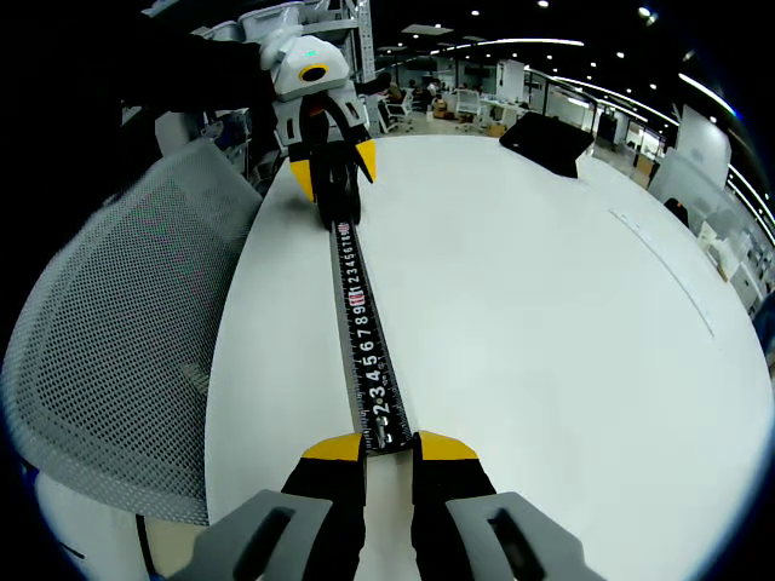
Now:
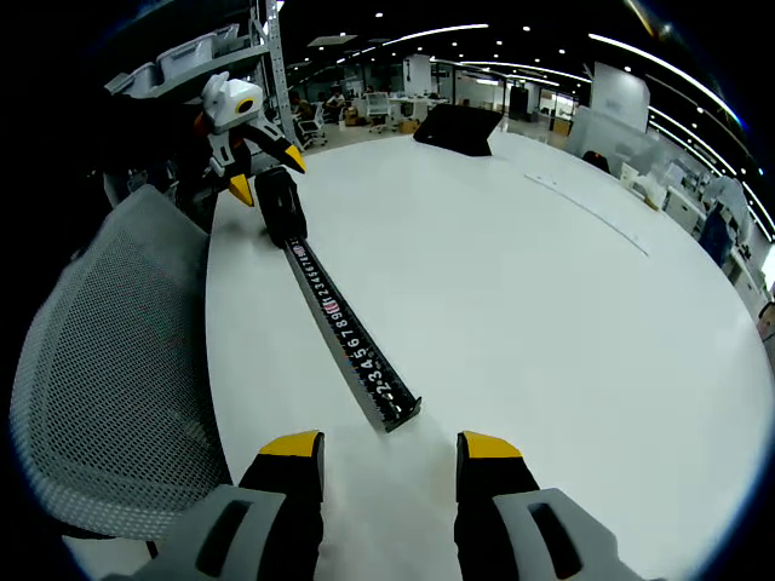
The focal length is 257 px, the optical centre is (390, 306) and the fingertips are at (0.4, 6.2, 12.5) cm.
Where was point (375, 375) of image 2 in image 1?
[378, 392]
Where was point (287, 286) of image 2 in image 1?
[322, 270]
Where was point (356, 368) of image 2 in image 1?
[359, 377]
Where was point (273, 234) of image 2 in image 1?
[321, 210]
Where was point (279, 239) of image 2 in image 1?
[326, 216]
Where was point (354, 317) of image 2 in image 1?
[376, 317]
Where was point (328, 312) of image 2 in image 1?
[351, 304]
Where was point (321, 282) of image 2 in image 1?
[355, 267]
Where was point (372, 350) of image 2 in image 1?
[384, 361]
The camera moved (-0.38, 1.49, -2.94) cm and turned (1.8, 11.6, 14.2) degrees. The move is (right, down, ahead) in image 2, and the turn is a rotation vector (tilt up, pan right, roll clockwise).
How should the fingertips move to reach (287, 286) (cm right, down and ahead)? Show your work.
In image 1: (322, 270)
Lens distortion: too large to triangulate
Depth: about 22.4 cm
Right of the camera: about -9.5 cm
Down from the camera: about -1.9 cm
From the fingertips = (right, down, depth) - fingertips = (-9.5, -1.9, 22.4) - (0.4, 6.2, 12.5) = (-9.9, -8.1, 9.9) cm
If I closed now, would that point be between the fingertips? no
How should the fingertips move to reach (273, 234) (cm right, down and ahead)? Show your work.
In image 1: (321, 210)
Lens distortion: too large to triangulate
Depth: about 26.8 cm
Right of the camera: about -13.7 cm
Down from the camera: about -8.4 cm
From the fingertips = (right, down, depth) - fingertips = (-13.7, -8.4, 26.8) - (0.4, 6.2, 12.5) = (-14.1, -14.6, 14.3) cm
If I closed now, would that point be between the fingertips? no
